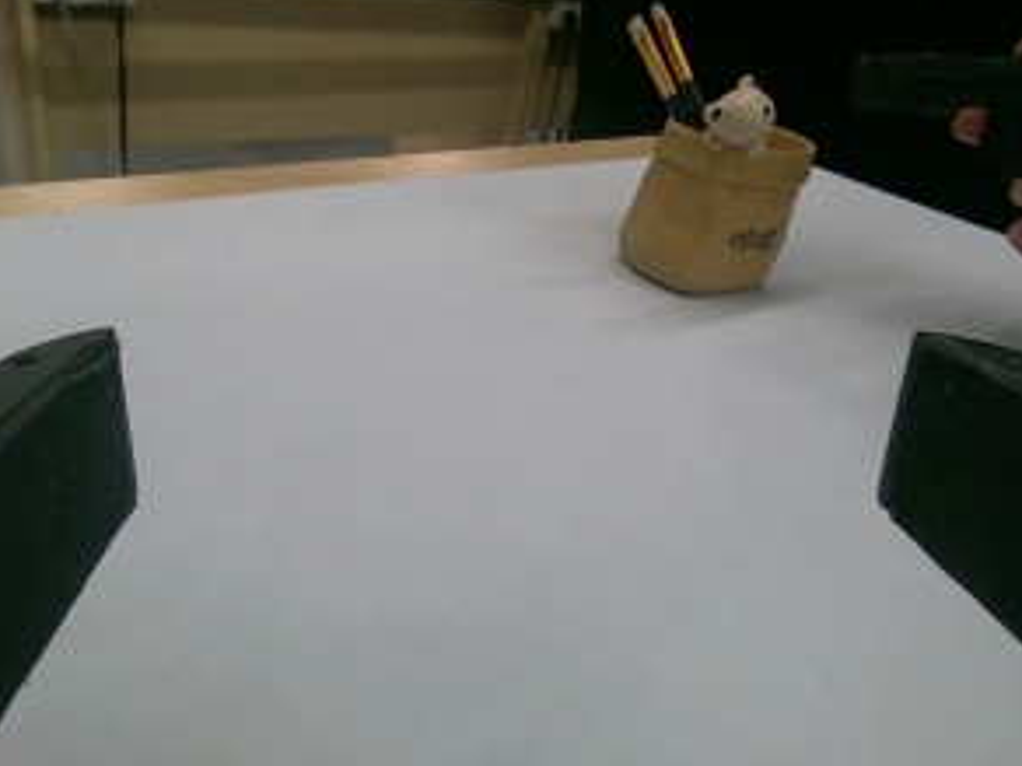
To grasp the tan cup at (701, 236), the gripper must open about 7.5 centimeters.
